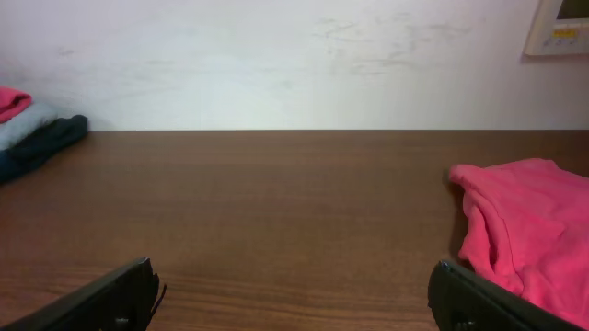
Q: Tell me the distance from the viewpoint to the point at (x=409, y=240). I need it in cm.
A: The depth is 33.5 centimeters.
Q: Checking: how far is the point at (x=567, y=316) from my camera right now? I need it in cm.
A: It's about 24.9 centimeters away.
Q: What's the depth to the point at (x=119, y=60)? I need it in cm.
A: It's roughly 60.0 centimeters from the lens.
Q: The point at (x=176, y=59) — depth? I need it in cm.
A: About 58.8 centimeters.
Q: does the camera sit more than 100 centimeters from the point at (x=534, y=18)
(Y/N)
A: N
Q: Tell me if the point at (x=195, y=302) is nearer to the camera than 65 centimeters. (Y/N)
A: Y
